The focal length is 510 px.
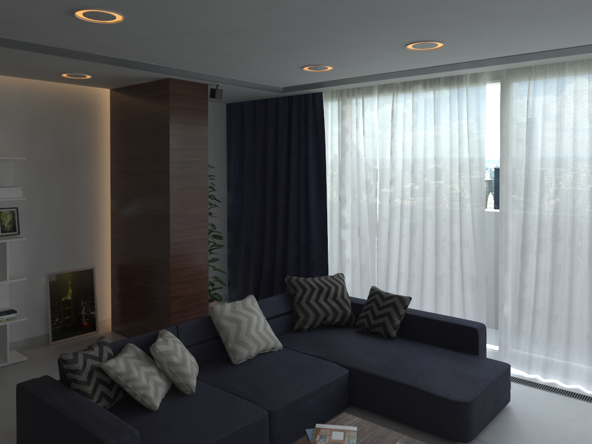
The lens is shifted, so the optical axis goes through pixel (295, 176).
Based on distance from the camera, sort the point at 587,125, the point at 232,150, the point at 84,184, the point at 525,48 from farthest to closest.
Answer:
1. the point at 232,150
2. the point at 84,184
3. the point at 587,125
4. the point at 525,48

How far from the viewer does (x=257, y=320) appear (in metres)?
3.88

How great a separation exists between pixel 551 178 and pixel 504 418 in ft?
6.16

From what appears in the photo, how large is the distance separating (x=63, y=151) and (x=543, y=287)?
4.60 metres

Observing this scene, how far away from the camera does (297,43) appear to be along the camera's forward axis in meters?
3.40

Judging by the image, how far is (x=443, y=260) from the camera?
4.78 meters

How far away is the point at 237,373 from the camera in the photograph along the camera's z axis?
11.5 feet

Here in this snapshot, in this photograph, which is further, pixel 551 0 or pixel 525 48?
pixel 525 48

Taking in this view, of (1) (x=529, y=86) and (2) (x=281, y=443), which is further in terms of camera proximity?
(1) (x=529, y=86)

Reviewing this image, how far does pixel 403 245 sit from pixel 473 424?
2.07 metres

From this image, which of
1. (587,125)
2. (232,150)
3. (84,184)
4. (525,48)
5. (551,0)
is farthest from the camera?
(232,150)

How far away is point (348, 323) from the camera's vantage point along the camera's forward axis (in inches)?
178

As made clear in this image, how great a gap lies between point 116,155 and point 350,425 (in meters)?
3.67

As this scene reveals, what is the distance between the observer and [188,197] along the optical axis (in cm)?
486

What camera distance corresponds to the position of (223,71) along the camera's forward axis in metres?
4.39

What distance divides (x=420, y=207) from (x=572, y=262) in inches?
55.0

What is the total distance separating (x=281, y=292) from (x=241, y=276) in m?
0.67

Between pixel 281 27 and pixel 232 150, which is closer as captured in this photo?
pixel 281 27

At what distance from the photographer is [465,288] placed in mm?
4606

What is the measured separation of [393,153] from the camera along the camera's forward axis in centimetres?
504

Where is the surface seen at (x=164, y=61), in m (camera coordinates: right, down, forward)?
(-1.02, -0.89, 3.97)

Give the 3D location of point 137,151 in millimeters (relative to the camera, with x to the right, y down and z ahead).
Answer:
(-1556, -243, 5025)

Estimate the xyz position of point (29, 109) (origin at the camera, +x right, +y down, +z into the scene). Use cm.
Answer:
(-254, -64, 486)
